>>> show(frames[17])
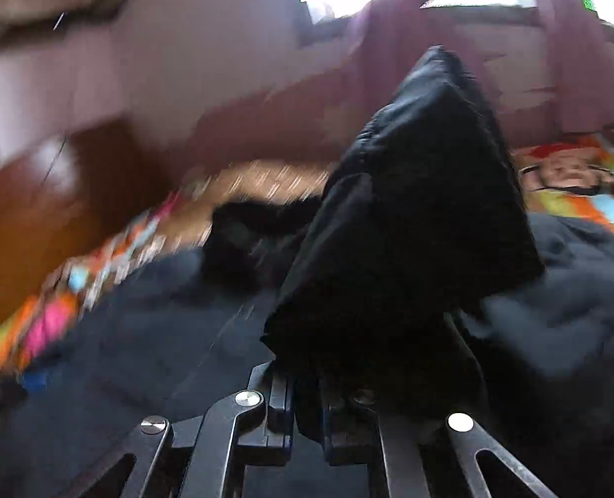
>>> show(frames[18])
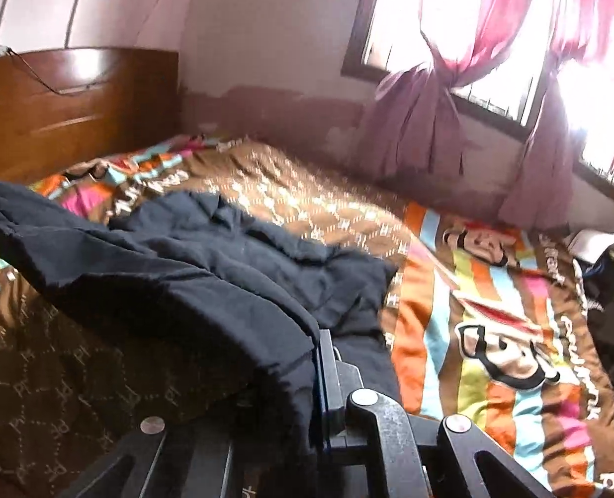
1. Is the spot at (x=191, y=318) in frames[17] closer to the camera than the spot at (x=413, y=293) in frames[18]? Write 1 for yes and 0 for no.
1
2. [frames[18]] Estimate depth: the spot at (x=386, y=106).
45.4 inches
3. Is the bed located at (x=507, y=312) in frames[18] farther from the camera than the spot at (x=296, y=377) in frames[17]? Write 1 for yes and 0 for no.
1
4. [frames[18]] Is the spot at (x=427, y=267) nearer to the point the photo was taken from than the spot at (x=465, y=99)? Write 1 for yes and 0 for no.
1
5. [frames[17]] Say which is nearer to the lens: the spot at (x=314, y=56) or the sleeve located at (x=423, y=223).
The sleeve located at (x=423, y=223)
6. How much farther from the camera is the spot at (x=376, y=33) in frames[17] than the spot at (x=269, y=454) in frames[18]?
27.4 inches
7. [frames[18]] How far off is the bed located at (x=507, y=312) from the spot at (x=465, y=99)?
36.5 inches
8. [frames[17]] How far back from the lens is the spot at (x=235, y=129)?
45.0 inches
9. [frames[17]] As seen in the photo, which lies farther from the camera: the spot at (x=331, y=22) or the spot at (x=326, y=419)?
The spot at (x=331, y=22)
